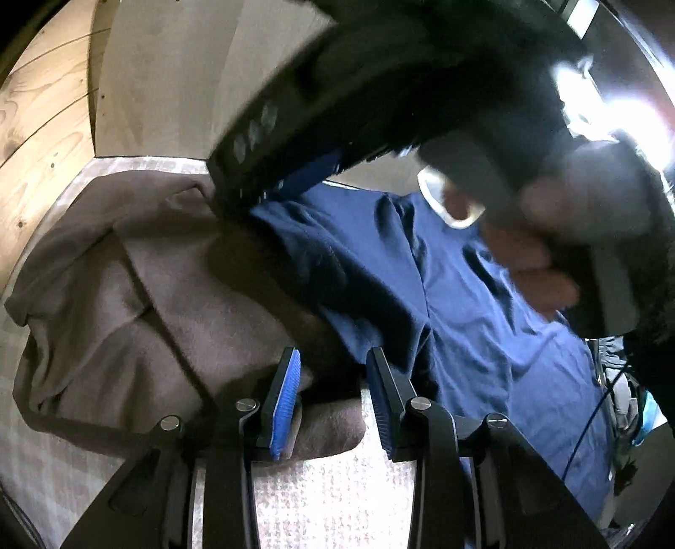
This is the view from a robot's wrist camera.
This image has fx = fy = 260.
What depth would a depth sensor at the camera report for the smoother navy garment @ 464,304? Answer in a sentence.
The range from the camera to the smoother navy garment @ 464,304 is 256 mm.
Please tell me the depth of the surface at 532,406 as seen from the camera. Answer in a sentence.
The distance from the camera to the surface at 532,406 is 216 mm.
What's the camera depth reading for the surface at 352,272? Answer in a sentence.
In camera coordinates, the surface at 352,272 has a depth of 157 mm.
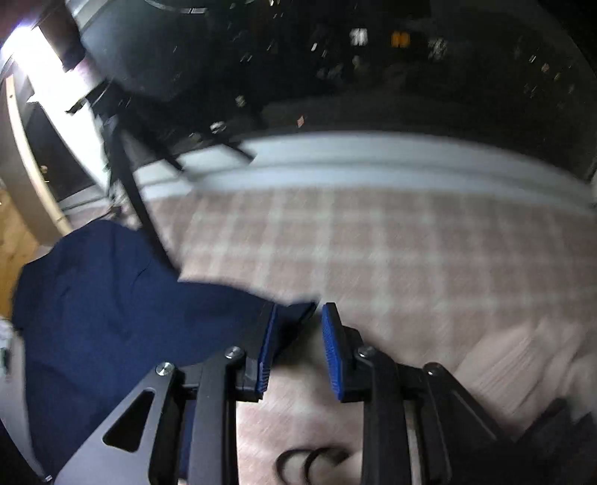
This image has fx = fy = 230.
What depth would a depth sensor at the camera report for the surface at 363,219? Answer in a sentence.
The range from the camera to the surface at 363,219 is 195 mm.
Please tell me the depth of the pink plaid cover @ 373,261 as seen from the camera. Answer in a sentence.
The distance from the camera to the pink plaid cover @ 373,261 is 172 mm.
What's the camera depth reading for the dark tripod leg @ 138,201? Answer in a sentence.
In camera coordinates, the dark tripod leg @ 138,201 has a depth of 156 mm.
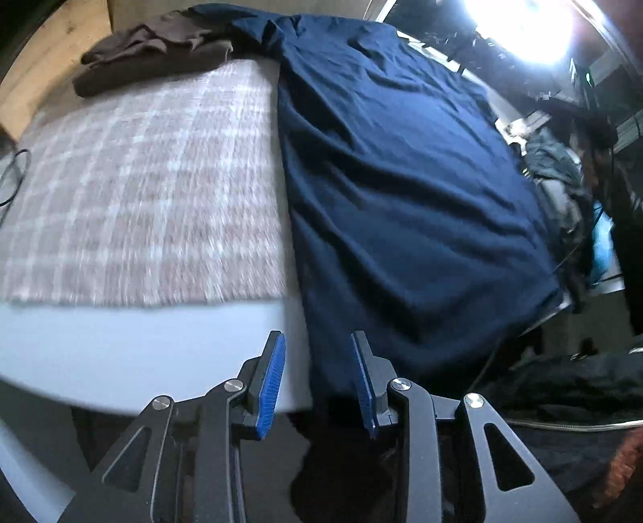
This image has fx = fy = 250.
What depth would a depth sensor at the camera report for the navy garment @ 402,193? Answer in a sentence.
The range from the camera to the navy garment @ 402,193 is 221 mm.
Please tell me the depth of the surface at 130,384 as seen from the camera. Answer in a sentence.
The distance from the camera to the surface at 130,384 is 131 mm.
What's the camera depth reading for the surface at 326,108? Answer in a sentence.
In camera coordinates, the surface at 326,108 has a depth of 220 mm.
